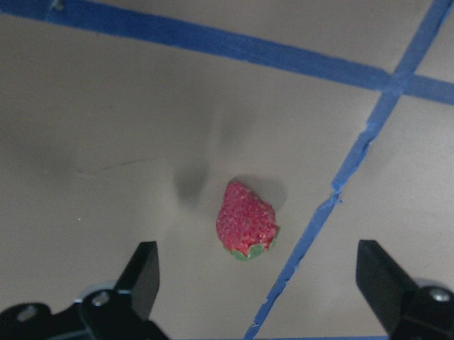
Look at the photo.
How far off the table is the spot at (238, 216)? approx. 0.7 inches
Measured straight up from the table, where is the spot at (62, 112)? approx. 0.0 inches
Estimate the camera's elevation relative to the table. approx. 5.0 inches
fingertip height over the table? approx. 1.1 inches
